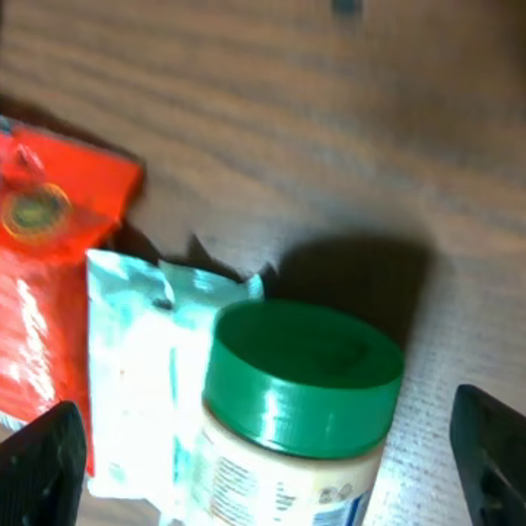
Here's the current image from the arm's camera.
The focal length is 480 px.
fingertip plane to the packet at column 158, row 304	10 cm
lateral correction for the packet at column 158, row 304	left
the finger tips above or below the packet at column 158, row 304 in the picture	below
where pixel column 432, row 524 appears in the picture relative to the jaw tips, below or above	below
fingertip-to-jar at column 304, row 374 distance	5 cm
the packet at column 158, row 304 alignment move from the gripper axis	left by 4 cm, down by 3 cm
